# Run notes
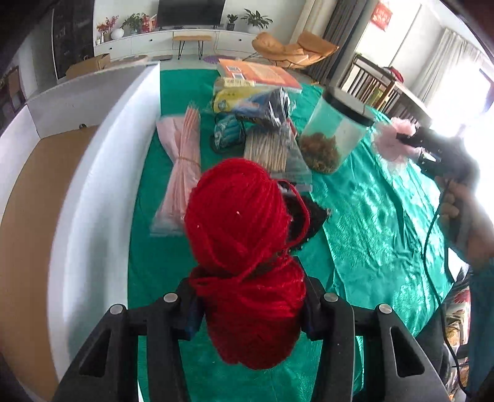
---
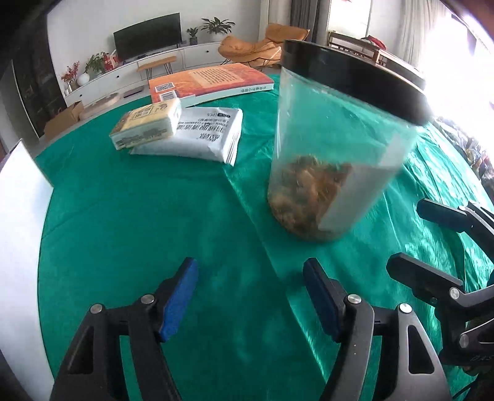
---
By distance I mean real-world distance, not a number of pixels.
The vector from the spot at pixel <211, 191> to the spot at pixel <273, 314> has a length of 11.1 cm.
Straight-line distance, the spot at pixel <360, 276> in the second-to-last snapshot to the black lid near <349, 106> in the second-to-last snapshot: 23.7 cm.
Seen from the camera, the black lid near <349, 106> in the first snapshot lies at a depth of 20.8 cm.
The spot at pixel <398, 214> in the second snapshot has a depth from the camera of 15.2 cm.
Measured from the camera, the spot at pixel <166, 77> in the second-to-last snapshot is 37.9 cm away.
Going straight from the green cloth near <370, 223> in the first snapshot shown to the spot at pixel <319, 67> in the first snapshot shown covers 281.5 cm.
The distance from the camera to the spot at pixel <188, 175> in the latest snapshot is 17.4 cm.
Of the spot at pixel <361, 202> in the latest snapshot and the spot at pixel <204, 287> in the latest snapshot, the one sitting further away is the spot at pixel <204, 287> in the latest snapshot.
